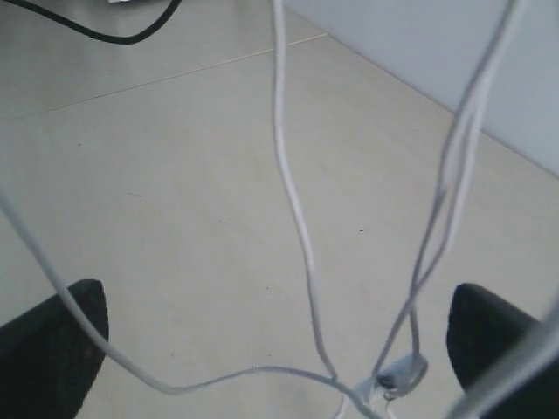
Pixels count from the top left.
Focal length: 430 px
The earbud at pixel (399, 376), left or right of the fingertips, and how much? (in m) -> right by 0.099
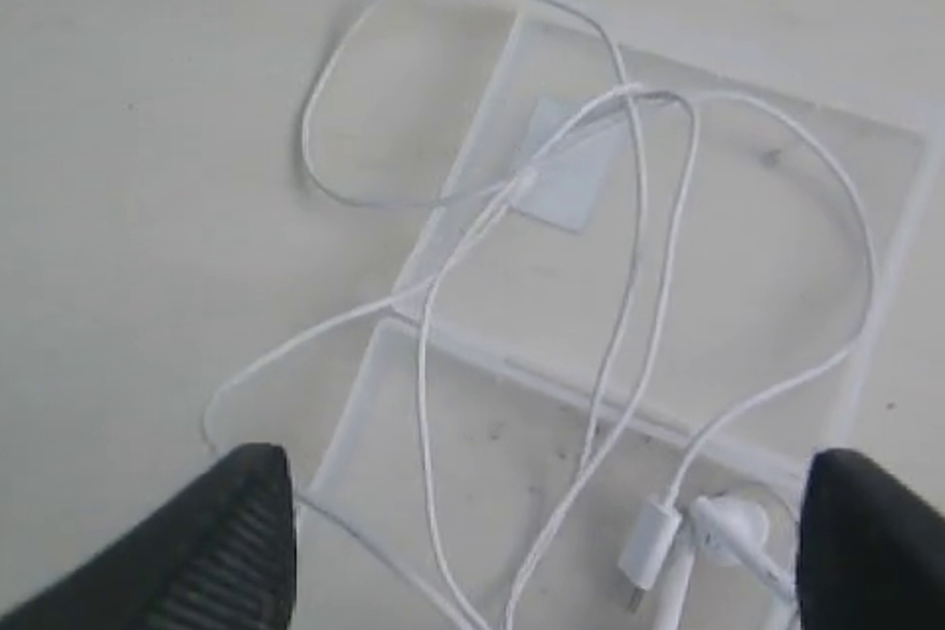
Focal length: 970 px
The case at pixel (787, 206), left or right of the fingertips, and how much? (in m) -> right by 0.062
